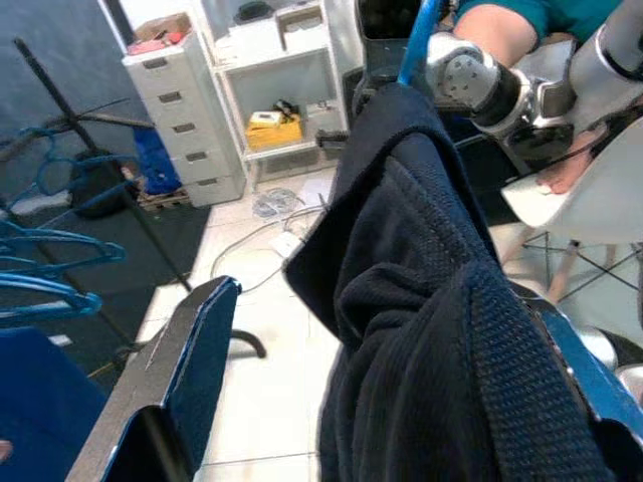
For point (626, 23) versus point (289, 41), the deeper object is point (289, 41).
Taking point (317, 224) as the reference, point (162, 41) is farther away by 145.4 cm.
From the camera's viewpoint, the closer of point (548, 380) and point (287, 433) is point (548, 380).
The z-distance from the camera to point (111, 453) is 6.1 cm.
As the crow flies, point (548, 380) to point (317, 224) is 12.4 cm.
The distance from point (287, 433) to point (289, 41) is 140.3 cm.
